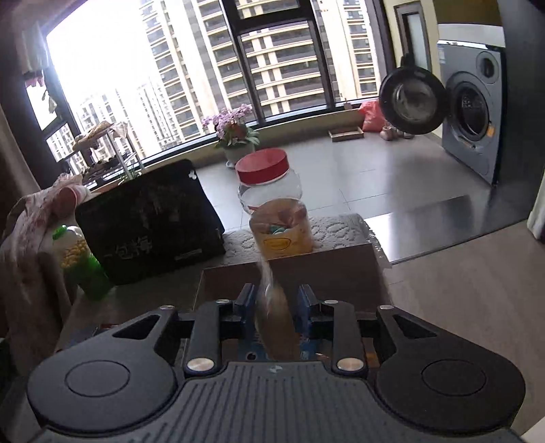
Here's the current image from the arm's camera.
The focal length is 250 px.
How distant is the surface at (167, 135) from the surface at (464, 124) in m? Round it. 2.7
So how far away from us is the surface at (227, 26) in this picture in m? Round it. 1.6
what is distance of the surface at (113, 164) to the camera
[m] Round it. 2.1
